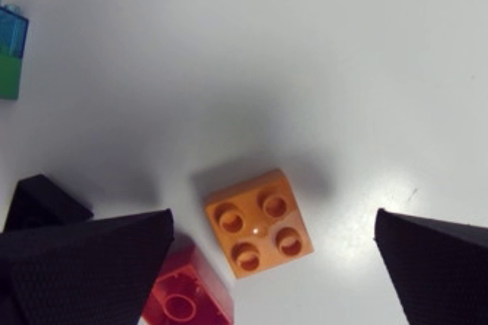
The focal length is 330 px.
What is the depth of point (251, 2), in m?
0.129
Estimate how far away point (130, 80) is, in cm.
12.5
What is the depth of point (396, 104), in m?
0.138
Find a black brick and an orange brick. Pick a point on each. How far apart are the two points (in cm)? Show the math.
Black brick: at (44, 203), depth ≈ 10.2 cm
Orange brick: at (260, 222), depth ≈ 11.7 cm
Gap across the image ≈ 8.3 cm
Depth gap = 11.7 - 10.2 = 1.5 cm
Distance = sqrt(gap across the image^2 + depth gap^2) = sqrt(8.3^2 + 1.5^2) = 8.4 cm
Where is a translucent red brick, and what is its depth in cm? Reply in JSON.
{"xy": [187, 300], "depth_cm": 11.5}
